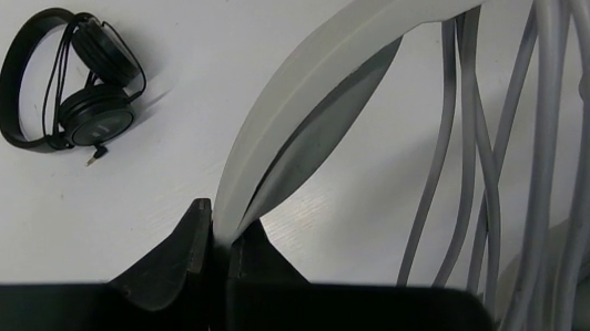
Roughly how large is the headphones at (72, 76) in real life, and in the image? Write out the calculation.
Actual span ≈ 13.5 cm
Edges: (60, 150), (84, 12)
Apparent span = √((84 − 60)² + (150 − 12)²) = 140 px
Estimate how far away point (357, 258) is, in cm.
37.4
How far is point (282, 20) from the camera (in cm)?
41.9
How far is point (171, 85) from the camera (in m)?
0.438
